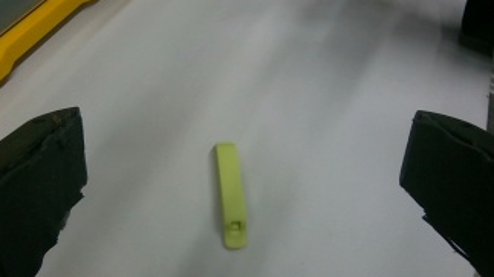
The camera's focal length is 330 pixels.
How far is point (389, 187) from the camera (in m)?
0.220
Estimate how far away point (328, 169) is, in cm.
22.4
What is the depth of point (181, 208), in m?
0.202
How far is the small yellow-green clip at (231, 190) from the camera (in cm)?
20.0
